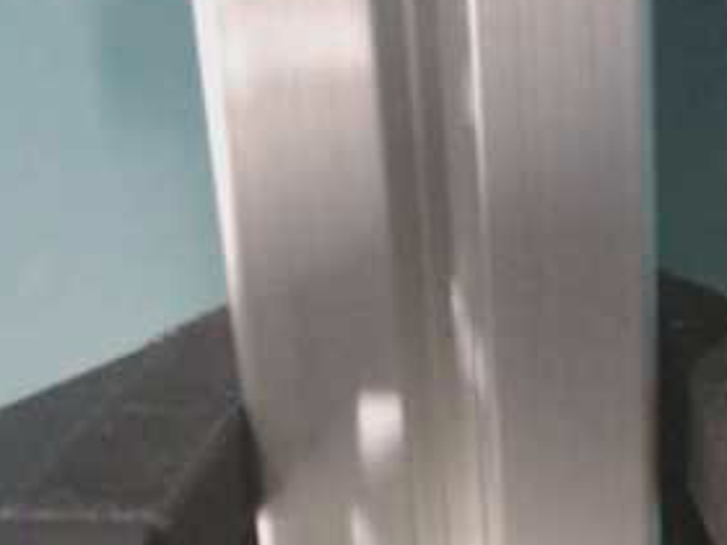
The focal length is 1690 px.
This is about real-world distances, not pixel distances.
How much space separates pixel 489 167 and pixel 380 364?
0.016m

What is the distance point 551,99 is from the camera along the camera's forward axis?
0.357 ft

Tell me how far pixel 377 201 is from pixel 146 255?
8.3 cm

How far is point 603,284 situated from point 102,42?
8.3cm

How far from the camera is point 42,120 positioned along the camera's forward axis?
0.604ft

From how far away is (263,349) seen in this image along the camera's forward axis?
11.6 centimetres

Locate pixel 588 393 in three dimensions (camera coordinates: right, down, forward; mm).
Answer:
(15, 8, 116)

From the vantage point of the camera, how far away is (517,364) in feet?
0.380

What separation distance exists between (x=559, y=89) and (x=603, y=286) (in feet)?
0.046

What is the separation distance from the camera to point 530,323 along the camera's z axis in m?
0.115

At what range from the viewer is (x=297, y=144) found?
0.362 feet

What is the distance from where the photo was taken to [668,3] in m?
0.170

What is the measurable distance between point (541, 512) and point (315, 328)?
0.021 meters

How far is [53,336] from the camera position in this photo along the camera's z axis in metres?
0.195

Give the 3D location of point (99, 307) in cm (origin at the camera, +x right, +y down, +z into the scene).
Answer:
(-3.0, 0.4, 19.3)

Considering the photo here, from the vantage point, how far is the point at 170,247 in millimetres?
189

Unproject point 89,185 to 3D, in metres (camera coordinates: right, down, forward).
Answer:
(-0.030, -0.010, 0.187)

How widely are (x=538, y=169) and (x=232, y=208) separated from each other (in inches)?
0.81
